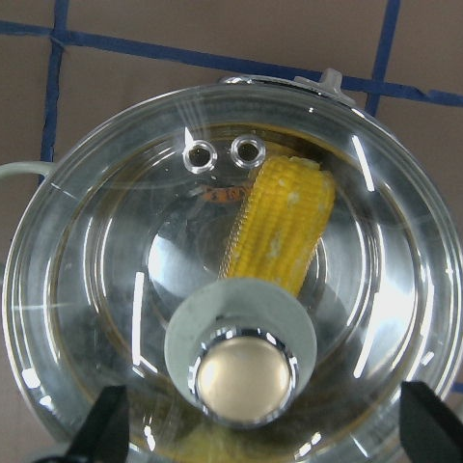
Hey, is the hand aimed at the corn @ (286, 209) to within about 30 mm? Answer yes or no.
no
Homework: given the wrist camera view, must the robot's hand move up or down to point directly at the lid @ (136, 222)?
up
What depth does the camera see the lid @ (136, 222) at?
307 mm
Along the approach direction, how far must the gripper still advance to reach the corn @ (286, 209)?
108 mm
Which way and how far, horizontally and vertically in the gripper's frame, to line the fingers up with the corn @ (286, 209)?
right by 22 mm, then up by 59 mm
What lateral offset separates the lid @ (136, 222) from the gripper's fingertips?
left by 75 mm
